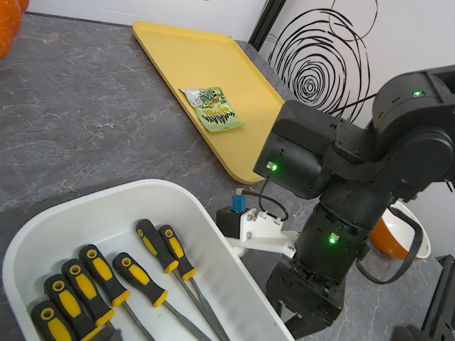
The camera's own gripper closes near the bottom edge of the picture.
- What is the fingertip distance to the black-and-yellow-handled steel file seen at [126, 266] (centimetres)?
= 22.1
- From where this photo was taken, how far away is the white storage box seen at [98, 218] (centimetres)?
= 27.1
- Does the white storage box seen at [98, 218] appear on the right-hand side relative to the gripper?
= No.
